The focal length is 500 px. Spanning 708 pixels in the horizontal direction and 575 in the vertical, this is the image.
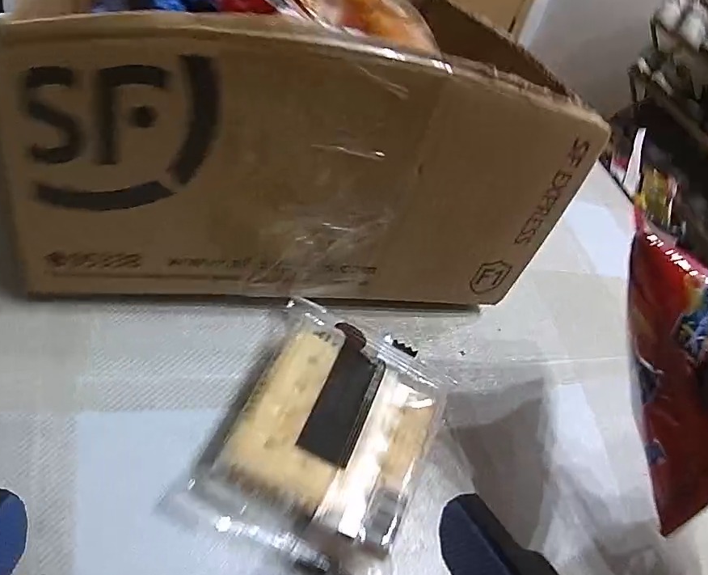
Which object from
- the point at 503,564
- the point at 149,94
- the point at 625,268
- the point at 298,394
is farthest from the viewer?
the point at 625,268

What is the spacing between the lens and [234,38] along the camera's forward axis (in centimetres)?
11.7

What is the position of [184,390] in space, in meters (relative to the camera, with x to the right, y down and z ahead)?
(-0.059, 0.036, 0.164)

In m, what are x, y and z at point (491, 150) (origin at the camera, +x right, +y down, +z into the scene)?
(0.049, -0.047, 0.163)

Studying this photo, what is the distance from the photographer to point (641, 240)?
0.14 meters

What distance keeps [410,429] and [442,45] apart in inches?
8.45

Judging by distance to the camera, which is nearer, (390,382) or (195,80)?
(195,80)

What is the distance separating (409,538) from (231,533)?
0.06m

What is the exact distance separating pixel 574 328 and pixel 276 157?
0.660ft

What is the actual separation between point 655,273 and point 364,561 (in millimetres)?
128

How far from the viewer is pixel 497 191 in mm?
177

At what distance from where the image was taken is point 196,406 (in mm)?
162

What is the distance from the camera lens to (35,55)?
0.10 meters

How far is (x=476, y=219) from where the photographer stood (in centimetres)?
18.6

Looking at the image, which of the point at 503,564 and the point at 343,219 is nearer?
the point at 503,564

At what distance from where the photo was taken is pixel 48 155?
4.79 inches

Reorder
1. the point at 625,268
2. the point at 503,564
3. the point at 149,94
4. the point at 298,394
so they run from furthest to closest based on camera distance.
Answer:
the point at 625,268, the point at 298,394, the point at 149,94, the point at 503,564

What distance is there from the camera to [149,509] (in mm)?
131

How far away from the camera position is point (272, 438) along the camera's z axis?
15.1 centimetres

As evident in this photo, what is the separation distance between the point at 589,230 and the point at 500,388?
21.6 centimetres

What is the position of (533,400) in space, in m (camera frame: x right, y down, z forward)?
(0.085, 0.048, 0.214)

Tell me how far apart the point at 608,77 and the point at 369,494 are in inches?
106.70
